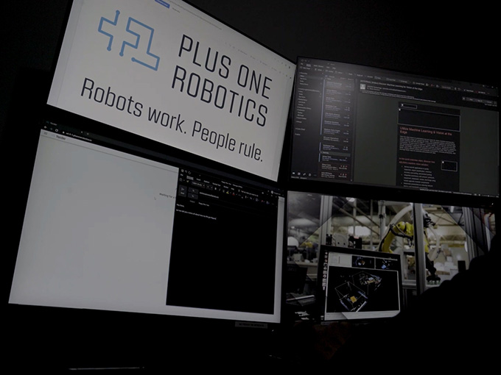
Measured from the camera, the computer monitor at pixel 136,248 is 1.28m away.
The extra depth of the surface at 243,297 over the surface at 492,314 is 0.66m.
The 3D distance between the computer monitor at pixel 136,248 and the surface at 243,297 comes to 0.31m.
Seen from the camera, the surface at 390,154 lies at a depth of 1.89m.
The surface at 281,202 sits 1.59m from the camera.
